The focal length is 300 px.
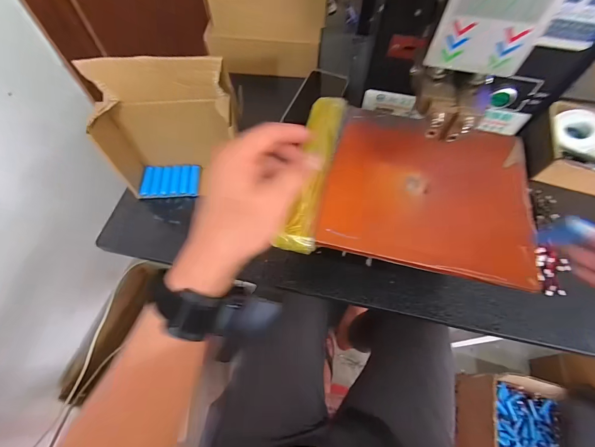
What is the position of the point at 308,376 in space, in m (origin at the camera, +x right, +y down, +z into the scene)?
(0.019, 0.250, 0.487)

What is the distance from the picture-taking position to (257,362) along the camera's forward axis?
490 millimetres

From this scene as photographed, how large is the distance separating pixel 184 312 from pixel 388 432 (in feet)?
1.216

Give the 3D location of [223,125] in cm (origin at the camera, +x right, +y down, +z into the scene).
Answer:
(-8.5, -11.4, 34.3)

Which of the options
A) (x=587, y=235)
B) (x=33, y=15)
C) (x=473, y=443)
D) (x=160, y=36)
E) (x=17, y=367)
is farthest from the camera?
(x=160, y=36)

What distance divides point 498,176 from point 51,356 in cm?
86.2

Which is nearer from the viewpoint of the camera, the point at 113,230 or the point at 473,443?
the point at 113,230

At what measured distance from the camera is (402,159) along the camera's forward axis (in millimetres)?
352

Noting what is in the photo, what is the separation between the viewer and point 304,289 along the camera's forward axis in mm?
400

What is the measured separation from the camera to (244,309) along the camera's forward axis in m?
0.238

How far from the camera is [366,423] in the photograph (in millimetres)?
433

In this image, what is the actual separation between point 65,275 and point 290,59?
0.655 meters

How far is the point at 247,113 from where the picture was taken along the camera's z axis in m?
0.547

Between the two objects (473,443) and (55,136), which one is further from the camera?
(473,443)

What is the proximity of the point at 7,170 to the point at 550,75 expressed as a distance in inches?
32.53

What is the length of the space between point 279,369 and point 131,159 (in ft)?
1.299

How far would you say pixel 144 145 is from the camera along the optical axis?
0.432 meters

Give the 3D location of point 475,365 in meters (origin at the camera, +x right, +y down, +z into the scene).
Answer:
(0.604, 0.479, 1.005)

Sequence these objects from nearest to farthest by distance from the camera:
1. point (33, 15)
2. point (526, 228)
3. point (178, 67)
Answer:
point (526, 228), point (178, 67), point (33, 15)

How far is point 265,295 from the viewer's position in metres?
0.393

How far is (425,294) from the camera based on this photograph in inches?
15.20

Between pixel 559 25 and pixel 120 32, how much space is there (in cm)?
98.6

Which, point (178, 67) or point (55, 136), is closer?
point (178, 67)
